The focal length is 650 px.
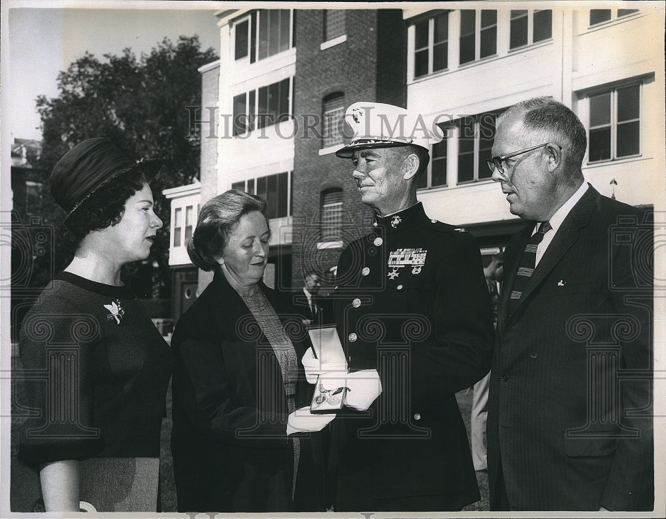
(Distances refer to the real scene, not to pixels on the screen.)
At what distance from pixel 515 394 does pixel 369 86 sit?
5.53 feet

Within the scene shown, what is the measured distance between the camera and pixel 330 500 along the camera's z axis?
2.99 m

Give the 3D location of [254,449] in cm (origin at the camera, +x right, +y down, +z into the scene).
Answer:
(-36, 87, 296)

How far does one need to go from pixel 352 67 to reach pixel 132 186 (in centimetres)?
128

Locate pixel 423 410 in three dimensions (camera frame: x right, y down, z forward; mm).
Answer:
(402, 666, 2850)

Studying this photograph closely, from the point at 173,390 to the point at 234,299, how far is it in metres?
0.50

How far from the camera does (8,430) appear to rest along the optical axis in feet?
10.2

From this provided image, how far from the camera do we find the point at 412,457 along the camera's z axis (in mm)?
2846

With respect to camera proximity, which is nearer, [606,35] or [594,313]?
[594,313]

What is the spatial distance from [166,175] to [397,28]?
54.7 inches

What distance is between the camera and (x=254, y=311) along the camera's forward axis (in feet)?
10.1

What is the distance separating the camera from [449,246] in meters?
2.80

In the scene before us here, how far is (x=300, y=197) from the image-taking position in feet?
10.9

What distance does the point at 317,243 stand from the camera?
329cm

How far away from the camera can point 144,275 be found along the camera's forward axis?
10.3 feet

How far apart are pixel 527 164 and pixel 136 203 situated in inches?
70.3

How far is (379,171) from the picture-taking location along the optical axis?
9.80 feet

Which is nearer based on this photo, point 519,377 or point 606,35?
point 519,377

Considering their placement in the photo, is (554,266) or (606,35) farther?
(606,35)

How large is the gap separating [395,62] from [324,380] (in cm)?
167

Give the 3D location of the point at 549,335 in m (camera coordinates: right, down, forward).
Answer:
(0.92, 0.32, 2.74)
